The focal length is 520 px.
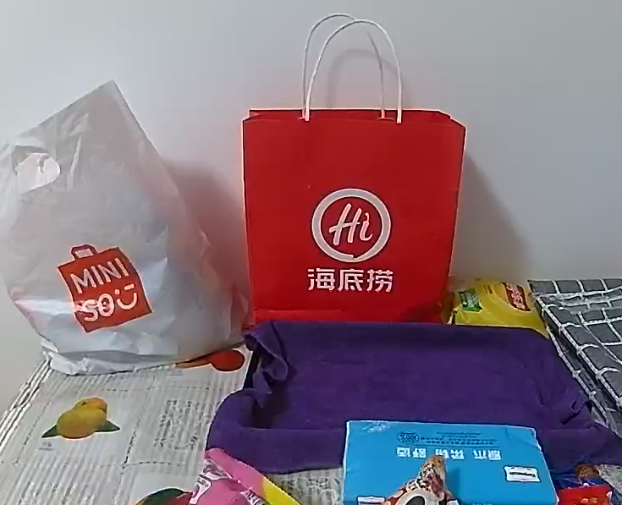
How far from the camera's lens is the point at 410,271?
0.578m

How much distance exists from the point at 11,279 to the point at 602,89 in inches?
30.53

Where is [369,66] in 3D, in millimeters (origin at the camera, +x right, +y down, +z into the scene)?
(64, -231, 608)

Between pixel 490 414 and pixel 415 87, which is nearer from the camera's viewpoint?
pixel 490 414

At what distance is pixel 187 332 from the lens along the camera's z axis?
22.54 inches

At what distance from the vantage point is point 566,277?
0.704m

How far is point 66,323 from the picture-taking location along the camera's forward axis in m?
0.543

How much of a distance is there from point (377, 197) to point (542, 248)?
0.295 metres

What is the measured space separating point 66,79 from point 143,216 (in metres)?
0.261

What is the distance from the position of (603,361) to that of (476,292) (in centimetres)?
20.3

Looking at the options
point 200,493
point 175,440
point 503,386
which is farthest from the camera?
point 503,386

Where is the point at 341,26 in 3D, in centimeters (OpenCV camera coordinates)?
(2.8, -27.7, 59.0)

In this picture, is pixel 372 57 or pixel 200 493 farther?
pixel 372 57

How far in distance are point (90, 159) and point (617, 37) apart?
0.652 m

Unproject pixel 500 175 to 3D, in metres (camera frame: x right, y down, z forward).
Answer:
(0.244, -0.110, 0.654)

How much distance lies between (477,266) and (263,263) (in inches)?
12.02

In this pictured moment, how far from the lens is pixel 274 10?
0.582 m

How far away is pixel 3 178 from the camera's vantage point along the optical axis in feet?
1.562

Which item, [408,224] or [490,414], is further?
[408,224]

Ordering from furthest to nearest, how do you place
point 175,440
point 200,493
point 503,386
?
point 503,386 → point 175,440 → point 200,493

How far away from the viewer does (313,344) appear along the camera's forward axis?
1.939 ft

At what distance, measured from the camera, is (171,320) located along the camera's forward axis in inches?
21.86

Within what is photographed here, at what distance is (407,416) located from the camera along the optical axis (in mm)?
476
